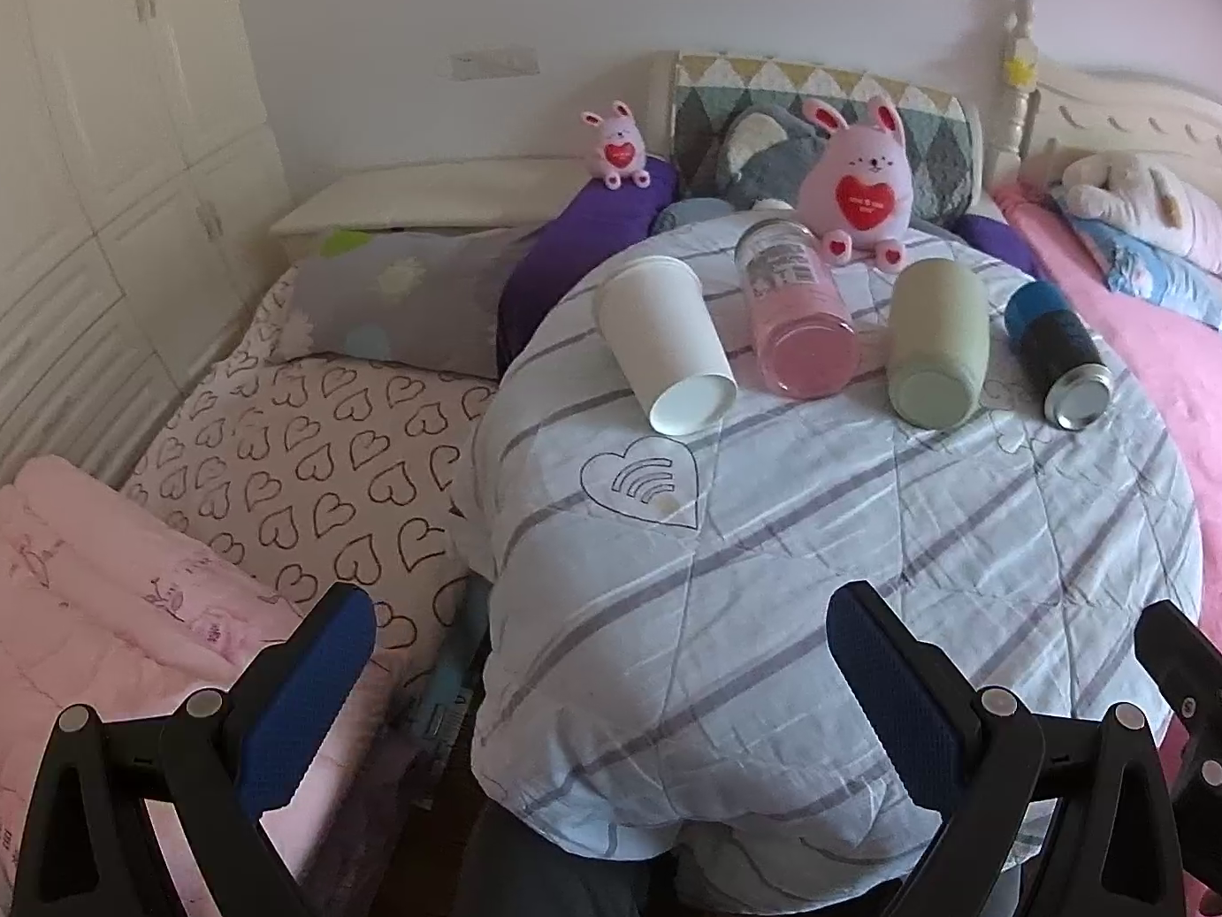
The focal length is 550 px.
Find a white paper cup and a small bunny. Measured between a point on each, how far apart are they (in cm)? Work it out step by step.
White paper cup: pixel (651, 312), depth ~ 30.3 cm
Small bunny: pixel (616, 156), depth ~ 91.2 cm
Gap across the image ~ 43.4 cm
Depth gap = 91.2 - 30.3 = 60.9 cm
Straight-line distance = sqrt(gap across the image**2 + depth gap**2) = sqrt(43.4**2 + 60.9**2) = 74.8 cm
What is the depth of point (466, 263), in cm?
102.6
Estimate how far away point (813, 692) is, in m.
0.203
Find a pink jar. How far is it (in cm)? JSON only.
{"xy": [808, 348], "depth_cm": 30.3}
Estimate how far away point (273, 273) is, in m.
1.705
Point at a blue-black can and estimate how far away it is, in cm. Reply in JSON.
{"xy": [1053, 344], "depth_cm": 28.4}
